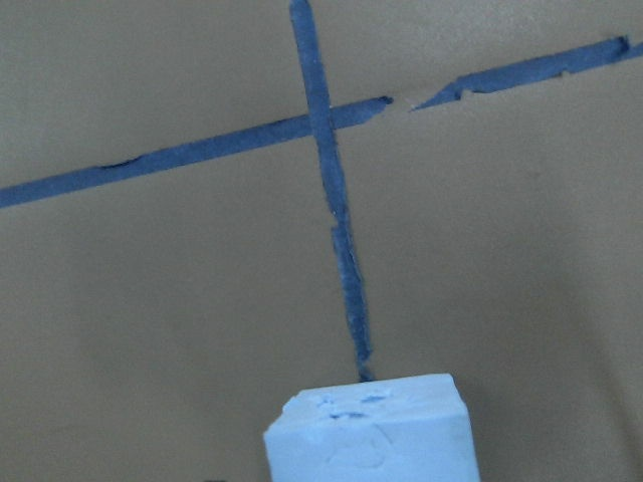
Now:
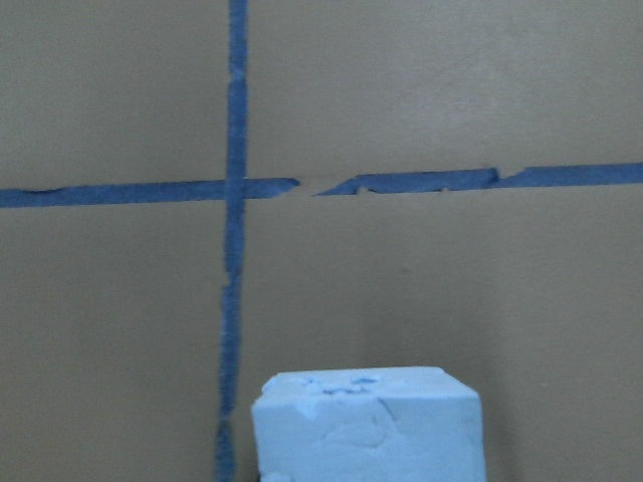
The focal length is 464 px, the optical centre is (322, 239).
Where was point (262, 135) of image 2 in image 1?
[340, 55]
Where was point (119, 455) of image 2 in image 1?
[257, 419]
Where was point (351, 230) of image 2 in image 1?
[461, 141]
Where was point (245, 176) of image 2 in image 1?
[330, 104]
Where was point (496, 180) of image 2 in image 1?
[626, 49]
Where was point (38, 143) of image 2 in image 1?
[104, 114]
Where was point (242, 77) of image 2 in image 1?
out of view
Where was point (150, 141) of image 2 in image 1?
[219, 88]
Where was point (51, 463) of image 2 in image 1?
[191, 436]
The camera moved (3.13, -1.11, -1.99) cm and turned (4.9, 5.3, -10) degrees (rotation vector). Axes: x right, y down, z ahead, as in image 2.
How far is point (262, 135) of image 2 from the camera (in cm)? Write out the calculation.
In image 1: (340, 55)
Lens distortion: small
Corrected for the turn = (340, 55) rotated by (-4.9, -5.3, 10) degrees = (325, 102)
Shift in x = 325 - 262 = 63 px
Pixels from centre = 325 - 322 = 3 px
Depth = (focal length * move right - pixels from centre * move ahead) / shift = (464 * 3.13 - 3 * (-1.99)) / 63 = (1452.32 - (-5.97)) / 63 = 1458.29 / 63 = 23.1 cm
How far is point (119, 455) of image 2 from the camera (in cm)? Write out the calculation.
In image 1: (257, 419)
Lens distortion: small
Corrected for the turn = (257, 419) rotated by (-4.9, -5.3, 10) degrees = (173, 452)
Shift in x = 173 - 119 = 54 px
Pixels from centre = 173 - 322 = -149 px
Depth = (focal length * move right - pixels from centre * move ahead) / shift = (464 * 3.13 - (-149) * (-1.99)) / 54 = (1452.32 - 296.51) / 54 = 1155.81 / 54 = 21.4 cm
